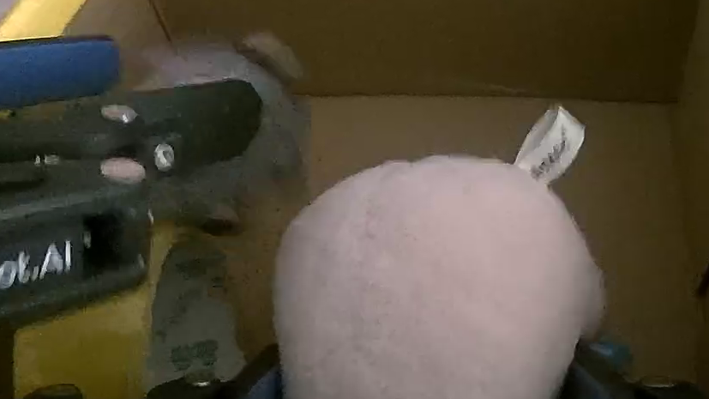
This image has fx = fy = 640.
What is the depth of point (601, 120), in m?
0.263
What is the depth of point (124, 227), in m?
0.089
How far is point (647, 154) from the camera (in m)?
0.251
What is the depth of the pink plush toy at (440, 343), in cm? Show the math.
Actual size ~ 5.4 cm
Edge pixels: (277, 343), (578, 343)
Size in the image = 578 - 277 = 301 px
Distance from the camera = focal length * actual size / size in the image = 640 * 5.4 / 301 = 11.5 cm
